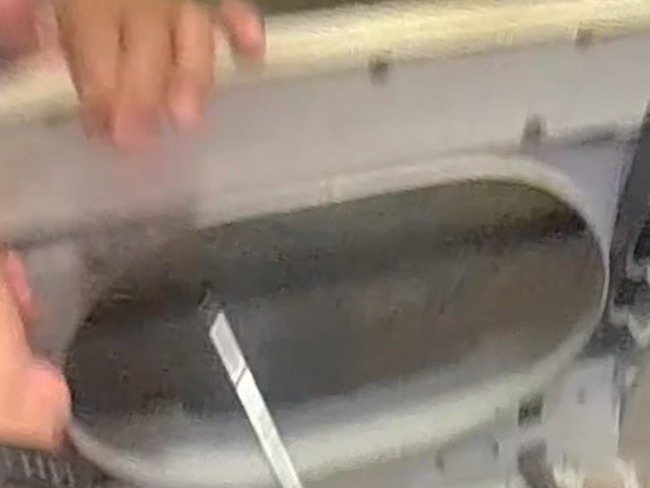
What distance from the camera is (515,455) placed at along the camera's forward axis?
799 millimetres

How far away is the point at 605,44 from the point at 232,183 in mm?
201

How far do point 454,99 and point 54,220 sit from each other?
0.204 m

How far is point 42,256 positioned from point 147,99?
12.6 centimetres

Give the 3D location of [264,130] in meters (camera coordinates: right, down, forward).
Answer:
(-0.025, -0.052, 0.456)

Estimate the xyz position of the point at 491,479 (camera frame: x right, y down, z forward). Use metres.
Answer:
(0.155, 0.217, 0.817)

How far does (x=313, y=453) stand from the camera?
0.773m

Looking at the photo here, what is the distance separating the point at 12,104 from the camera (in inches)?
16.90

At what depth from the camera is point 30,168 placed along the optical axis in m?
0.449

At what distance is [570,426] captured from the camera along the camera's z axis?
0.794m

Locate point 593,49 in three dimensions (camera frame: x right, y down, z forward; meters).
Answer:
(0.138, -0.098, 0.465)

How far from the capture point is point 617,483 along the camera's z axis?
31.80 inches

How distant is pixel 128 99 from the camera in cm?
41.0

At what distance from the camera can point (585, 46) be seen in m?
0.462

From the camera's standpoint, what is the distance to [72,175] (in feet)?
1.504
